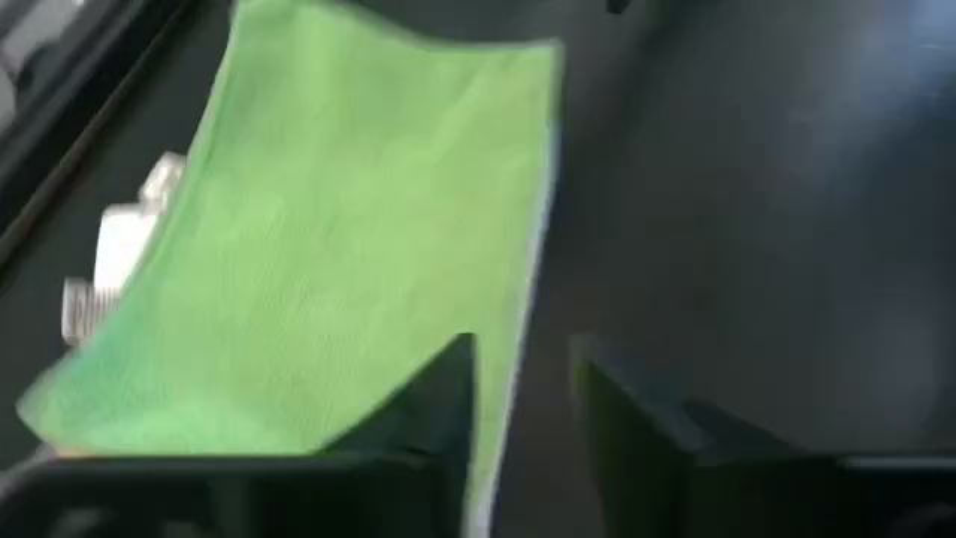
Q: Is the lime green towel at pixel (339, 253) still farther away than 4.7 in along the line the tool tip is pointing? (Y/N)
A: N
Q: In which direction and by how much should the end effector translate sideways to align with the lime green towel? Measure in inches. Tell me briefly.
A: 2.7 in to the left, roughly.
